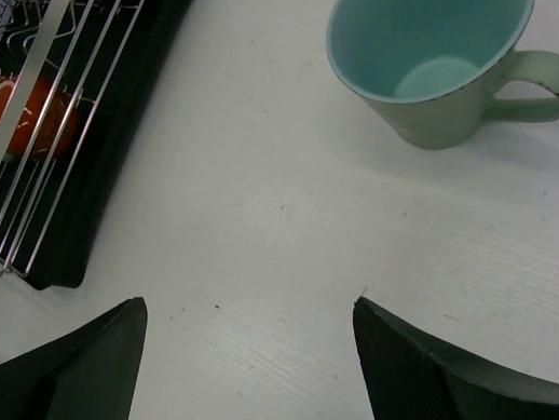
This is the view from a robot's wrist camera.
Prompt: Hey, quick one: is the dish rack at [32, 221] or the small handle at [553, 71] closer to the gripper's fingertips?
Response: The small handle

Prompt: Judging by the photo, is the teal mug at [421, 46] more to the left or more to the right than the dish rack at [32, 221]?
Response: Right

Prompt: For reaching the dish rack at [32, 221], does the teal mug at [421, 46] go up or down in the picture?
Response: Down

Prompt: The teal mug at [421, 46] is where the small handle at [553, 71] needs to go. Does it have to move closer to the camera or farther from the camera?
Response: Farther

